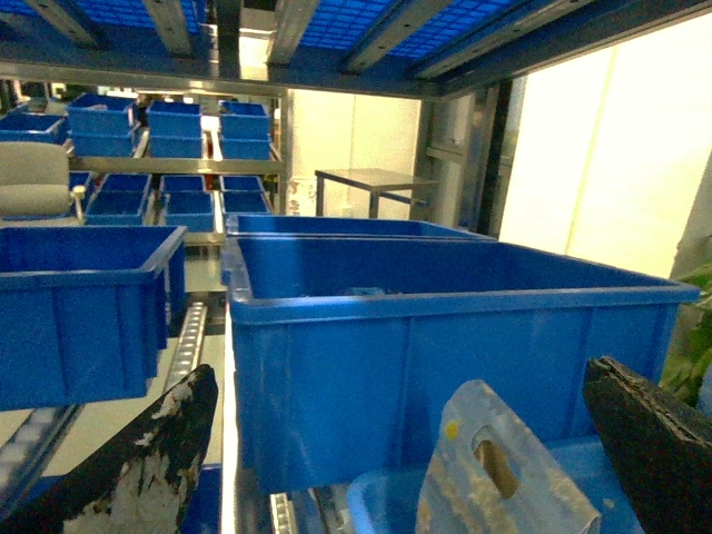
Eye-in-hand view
Q1. What distance separates the point at 559,482 from the camera (inches)? A rough figure will do.
A1. The distance between the lens and the point at 559,482 is 8 inches.

Q2. How far is it from the point at 546,298 over to the point at 382,344 (inches)? A rough figure will do.
A2. A straight line from the point at 546,298 to the point at 382,344 would be 6 inches long.

Q3. What's the camera depth reading for the point at 428,97 (inches)? A rough figure will do.
A3. The range from the camera to the point at 428,97 is 38 inches.

Q4. camera to the point at 546,298 distance pls
I need it in inches. A rough figure will do.
A4. The z-distance from the camera to the point at 546,298 is 15 inches.

